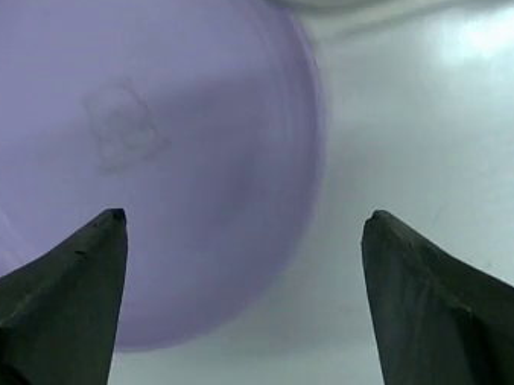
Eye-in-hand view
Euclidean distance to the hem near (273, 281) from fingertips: not found
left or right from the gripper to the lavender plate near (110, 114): left
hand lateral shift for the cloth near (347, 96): not in this picture
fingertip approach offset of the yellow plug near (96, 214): no yellow plug in this image
